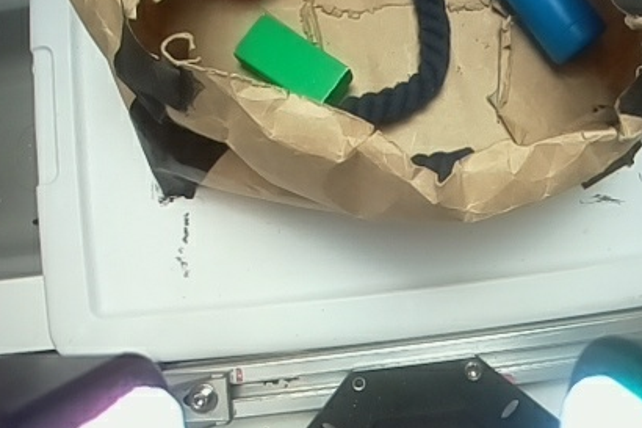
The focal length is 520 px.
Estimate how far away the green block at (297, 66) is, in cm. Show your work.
True size: about 6.4 cm
Edges: (245, 35), (344, 95)
Size in the image = sqrt((344 - 245)^2 + (95 - 35)^2) = 116 px
Distance = focal length * true size / size in the image = 520 * 6.4 / 116 = 28.7 cm
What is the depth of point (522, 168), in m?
0.201
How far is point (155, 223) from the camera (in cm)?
32.0
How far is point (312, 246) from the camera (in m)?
0.315
